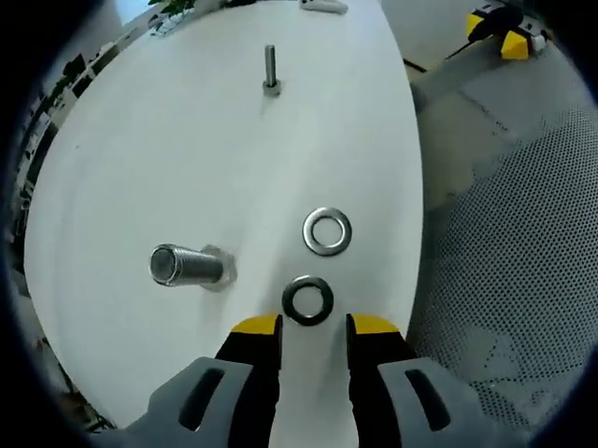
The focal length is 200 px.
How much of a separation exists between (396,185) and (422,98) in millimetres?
173

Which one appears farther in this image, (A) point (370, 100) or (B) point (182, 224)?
(A) point (370, 100)

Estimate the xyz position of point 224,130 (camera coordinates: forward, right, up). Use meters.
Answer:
(0.161, -0.082, 0.093)

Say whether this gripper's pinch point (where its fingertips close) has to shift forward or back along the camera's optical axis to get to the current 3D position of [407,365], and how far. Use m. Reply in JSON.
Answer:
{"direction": "back", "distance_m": 0.069}

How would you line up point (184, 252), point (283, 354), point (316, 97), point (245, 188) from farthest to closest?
1. point (316, 97)
2. point (245, 188)
3. point (283, 354)
4. point (184, 252)

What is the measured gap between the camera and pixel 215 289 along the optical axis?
0.129m

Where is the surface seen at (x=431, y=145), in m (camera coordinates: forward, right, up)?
(0.190, 0.144, 0.098)

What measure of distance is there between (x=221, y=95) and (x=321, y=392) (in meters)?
0.307

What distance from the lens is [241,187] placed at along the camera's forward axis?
0.487 ft

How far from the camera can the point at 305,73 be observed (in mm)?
191

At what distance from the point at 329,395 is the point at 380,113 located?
27.6 centimetres

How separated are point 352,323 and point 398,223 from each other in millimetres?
95

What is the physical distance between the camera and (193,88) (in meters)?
0.176

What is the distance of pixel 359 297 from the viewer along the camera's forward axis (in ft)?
0.448

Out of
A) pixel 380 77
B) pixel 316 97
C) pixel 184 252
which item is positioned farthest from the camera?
pixel 380 77

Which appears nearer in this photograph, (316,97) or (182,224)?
(182,224)

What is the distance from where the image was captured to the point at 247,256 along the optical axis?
0.137 metres

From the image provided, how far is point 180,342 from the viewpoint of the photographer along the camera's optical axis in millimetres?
115

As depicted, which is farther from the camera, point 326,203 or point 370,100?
point 370,100

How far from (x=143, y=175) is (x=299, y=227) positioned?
17.1cm

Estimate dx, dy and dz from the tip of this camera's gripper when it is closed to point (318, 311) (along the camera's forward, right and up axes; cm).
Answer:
(0.8, 0.8, -0.9)

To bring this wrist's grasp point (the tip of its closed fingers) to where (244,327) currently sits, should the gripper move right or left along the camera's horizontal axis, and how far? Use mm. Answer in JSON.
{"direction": "left", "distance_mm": 30}

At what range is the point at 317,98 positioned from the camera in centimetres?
17.9

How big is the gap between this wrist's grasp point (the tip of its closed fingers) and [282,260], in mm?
35

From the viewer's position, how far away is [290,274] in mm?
136

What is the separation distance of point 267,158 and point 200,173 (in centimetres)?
6.1

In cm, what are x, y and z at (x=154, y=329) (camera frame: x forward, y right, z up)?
(11.4, -13.5, -8.8)
